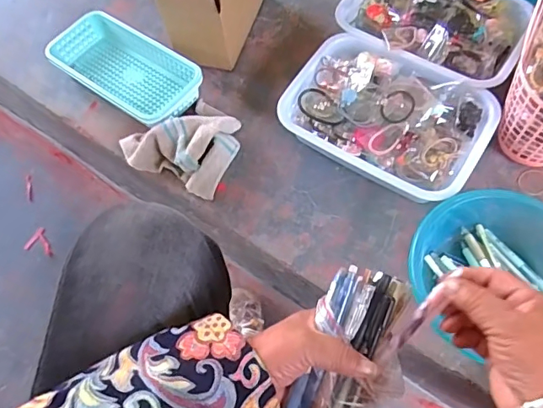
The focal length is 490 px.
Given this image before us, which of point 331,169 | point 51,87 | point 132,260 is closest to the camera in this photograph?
point 132,260

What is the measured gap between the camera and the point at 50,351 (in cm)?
40.0

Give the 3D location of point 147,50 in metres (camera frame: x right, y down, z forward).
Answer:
(-0.217, -0.269, 0.856)

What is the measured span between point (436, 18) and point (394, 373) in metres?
0.588

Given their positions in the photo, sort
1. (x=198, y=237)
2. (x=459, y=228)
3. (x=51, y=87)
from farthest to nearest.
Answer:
(x=51, y=87), (x=459, y=228), (x=198, y=237)

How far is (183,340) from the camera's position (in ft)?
1.265

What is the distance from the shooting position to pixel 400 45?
0.771 meters

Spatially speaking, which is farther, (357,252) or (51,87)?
(51,87)

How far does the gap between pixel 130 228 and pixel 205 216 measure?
0.335 metres

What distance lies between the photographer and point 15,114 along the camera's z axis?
1.001 metres

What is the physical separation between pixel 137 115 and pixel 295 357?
1.703ft

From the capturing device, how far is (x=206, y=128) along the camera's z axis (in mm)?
736

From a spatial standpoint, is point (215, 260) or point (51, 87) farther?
point (51, 87)

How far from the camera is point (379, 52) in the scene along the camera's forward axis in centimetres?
75.8

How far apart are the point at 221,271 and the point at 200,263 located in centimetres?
4.1

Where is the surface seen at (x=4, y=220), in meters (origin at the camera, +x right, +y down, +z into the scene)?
(-0.511, 0.032, 0.940)

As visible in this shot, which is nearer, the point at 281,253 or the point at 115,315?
the point at 115,315

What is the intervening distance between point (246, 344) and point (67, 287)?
16.1 cm

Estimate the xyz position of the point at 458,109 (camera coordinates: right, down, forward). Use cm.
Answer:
(27.4, -13.9, 72.1)

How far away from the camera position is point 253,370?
14.56 inches

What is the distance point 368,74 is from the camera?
29.18 inches

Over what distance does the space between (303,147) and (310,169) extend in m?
0.040

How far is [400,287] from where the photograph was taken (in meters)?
0.408
